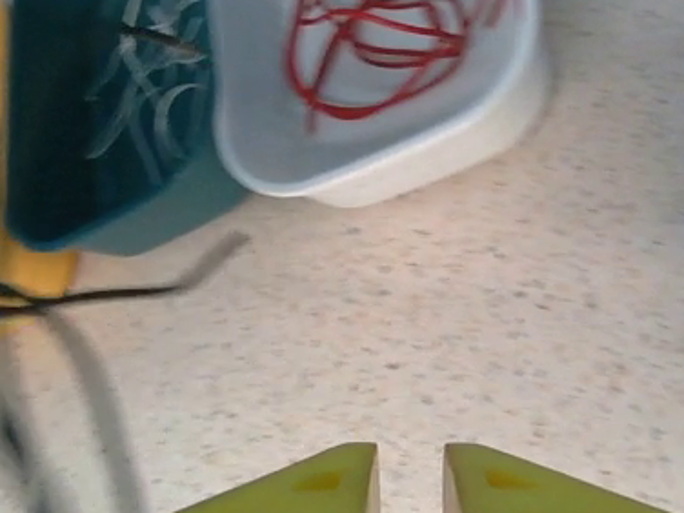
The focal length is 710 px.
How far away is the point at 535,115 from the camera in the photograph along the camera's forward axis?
1.050 feet

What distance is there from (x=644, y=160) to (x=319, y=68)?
0.615 ft

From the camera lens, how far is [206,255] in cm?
42.4

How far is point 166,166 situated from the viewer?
450mm

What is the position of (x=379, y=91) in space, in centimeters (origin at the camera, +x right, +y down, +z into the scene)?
(2.0, -8.9, 38.1)

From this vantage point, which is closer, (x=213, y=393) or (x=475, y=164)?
(x=475, y=164)

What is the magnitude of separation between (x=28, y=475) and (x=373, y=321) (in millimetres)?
253

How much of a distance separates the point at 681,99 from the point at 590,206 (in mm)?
61

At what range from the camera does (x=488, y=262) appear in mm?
329

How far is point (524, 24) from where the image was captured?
0.896 feet

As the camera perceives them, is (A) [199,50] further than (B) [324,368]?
Yes

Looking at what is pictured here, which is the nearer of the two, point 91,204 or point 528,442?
point 528,442

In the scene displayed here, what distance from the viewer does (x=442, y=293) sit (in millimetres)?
338

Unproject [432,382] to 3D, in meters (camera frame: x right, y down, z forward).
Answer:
(0.042, 0.058, 0.330)

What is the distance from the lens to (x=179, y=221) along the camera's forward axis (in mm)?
399

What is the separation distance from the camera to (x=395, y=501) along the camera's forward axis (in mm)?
326

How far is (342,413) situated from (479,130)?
0.501 feet

